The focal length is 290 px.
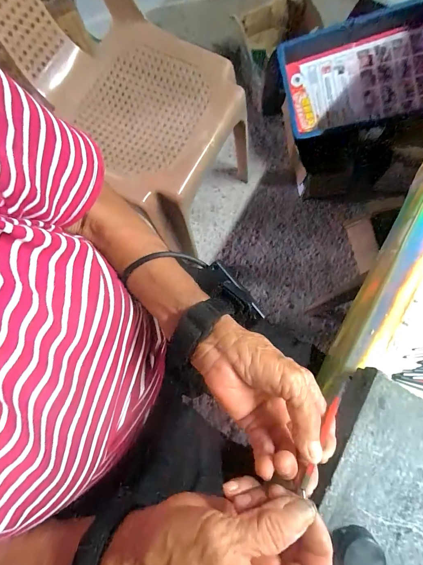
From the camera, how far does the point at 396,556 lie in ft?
0.86

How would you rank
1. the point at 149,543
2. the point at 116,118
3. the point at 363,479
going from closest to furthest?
1. the point at 149,543
2. the point at 363,479
3. the point at 116,118

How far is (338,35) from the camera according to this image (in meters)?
0.78

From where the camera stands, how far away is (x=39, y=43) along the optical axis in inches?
23.56

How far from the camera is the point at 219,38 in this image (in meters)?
1.17

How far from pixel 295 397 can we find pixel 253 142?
1.01 metres

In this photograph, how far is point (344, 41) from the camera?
2.637 ft

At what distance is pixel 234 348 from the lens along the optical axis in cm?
21.2

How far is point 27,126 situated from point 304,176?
2.755 feet

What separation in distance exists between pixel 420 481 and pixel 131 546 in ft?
0.90

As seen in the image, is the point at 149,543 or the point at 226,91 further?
the point at 226,91

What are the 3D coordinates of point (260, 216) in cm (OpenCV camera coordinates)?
(17.1, -22.6, 98.6)

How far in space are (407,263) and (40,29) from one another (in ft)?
2.52

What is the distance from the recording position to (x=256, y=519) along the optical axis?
0.17 meters

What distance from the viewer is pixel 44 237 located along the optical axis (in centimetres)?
20.9

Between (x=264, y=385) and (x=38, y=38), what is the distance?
756mm

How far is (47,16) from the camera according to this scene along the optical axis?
1.838 ft

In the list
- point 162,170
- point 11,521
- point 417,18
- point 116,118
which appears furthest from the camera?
point 417,18

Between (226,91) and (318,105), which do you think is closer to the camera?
(226,91)

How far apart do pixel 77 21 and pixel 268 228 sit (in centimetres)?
89.4

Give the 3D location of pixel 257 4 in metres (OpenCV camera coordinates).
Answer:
(0.180, -1.058, 1.105)

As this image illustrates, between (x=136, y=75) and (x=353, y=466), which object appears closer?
(x=353, y=466)

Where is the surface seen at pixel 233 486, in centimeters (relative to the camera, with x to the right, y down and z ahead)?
(1.6, 13.8, 19.6)
